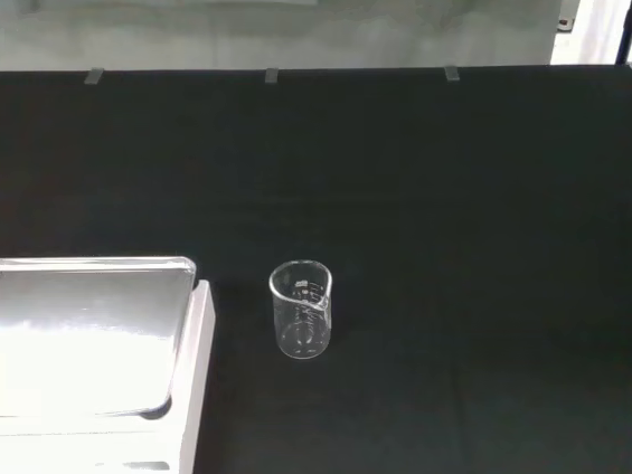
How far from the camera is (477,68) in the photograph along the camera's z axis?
1018 mm

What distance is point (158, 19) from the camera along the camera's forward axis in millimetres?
1225

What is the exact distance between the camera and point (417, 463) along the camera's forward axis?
0.53 metres

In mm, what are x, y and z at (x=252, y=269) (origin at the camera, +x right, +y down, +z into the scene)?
(-65, 34, 697)

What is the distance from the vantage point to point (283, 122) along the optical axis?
912mm

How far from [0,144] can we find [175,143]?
0.22m

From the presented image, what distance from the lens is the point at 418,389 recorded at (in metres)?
0.58

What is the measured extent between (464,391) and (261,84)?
1.897 ft

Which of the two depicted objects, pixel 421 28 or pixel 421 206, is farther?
pixel 421 28

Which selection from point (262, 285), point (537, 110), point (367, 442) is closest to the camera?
point (367, 442)

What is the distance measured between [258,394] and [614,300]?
0.35 metres

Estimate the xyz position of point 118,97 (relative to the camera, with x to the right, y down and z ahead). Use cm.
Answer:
(-27.6, -19.5, 96.3)

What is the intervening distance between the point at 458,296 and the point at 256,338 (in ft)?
0.65

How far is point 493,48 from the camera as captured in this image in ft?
4.26

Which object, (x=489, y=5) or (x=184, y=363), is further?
(x=489, y=5)

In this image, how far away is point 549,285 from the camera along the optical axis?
0.67 metres

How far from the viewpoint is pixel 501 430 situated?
55.2 cm

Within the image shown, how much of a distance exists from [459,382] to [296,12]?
2.785ft

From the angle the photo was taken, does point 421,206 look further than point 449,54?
No

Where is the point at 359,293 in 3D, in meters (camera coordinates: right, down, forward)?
(0.043, 0.056, 0.670)

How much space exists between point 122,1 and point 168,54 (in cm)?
12.0

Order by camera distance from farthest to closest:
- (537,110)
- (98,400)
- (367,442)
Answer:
1. (537,110)
2. (367,442)
3. (98,400)

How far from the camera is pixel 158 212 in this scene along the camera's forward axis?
2.523 ft
